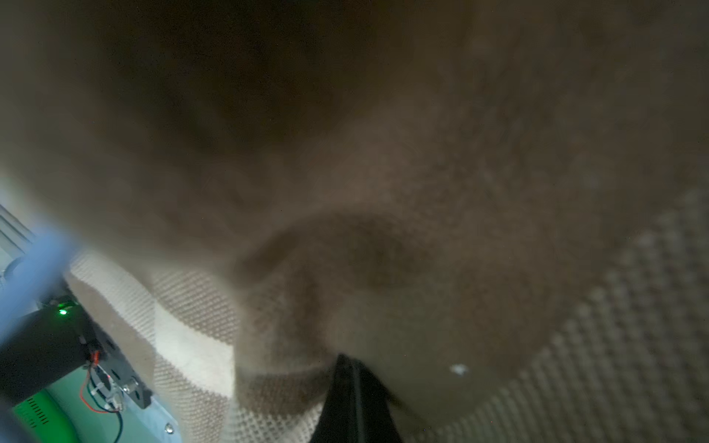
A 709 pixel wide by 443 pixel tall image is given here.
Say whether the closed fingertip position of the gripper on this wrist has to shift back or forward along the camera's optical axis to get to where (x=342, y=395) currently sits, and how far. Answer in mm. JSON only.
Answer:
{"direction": "back", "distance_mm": 26}

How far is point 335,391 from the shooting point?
0.071 metres

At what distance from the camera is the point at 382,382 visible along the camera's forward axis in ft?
0.245

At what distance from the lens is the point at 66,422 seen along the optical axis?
0.435 m

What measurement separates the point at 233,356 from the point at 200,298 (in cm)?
2.6

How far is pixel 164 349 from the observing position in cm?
12.3

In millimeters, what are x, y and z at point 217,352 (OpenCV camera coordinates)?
(-58, 54, 107)

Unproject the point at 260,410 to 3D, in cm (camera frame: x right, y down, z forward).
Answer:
(-3.4, 6.7, 9.1)

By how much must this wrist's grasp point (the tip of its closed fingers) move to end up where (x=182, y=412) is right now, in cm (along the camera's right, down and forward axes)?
(-8.6, 4.2, 3.0)

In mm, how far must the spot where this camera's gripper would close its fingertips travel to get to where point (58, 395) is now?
651

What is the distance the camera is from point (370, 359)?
0.075 m

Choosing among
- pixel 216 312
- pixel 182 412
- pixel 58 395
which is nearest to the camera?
pixel 216 312

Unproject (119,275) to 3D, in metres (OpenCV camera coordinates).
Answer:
(-0.121, 0.029, 0.129)

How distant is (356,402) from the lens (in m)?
0.066

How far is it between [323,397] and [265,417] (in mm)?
23

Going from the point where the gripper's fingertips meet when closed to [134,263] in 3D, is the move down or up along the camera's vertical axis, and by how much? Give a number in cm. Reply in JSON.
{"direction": "up", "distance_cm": 3.0}

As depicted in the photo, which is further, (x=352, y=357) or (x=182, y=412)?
(x=182, y=412)

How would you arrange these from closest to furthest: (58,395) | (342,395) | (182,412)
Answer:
(342,395) < (182,412) < (58,395)

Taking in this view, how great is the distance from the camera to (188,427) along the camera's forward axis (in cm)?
12.6

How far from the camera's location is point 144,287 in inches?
4.65

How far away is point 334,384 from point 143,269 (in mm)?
102

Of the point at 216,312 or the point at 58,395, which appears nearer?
the point at 216,312

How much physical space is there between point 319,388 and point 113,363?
0.278m

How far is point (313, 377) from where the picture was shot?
0.087 metres

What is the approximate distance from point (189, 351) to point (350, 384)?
0.086 m

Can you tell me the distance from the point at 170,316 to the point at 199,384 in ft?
0.111
